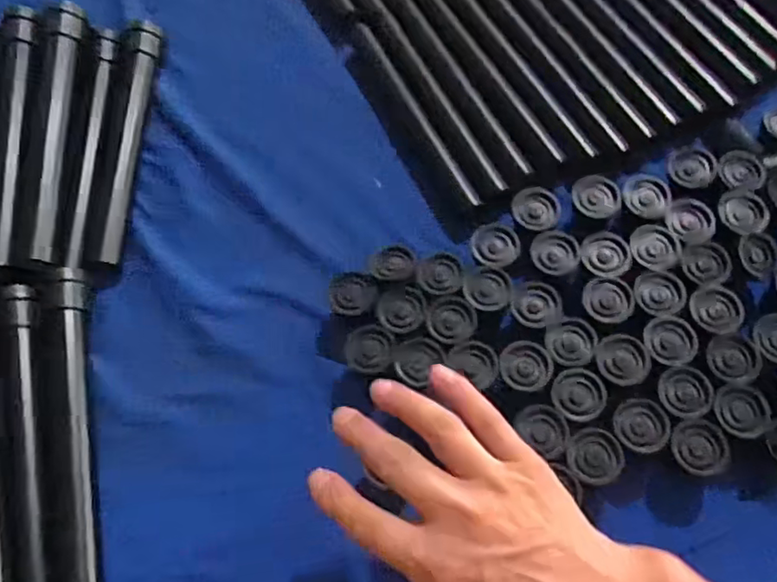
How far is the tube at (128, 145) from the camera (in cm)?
51.3
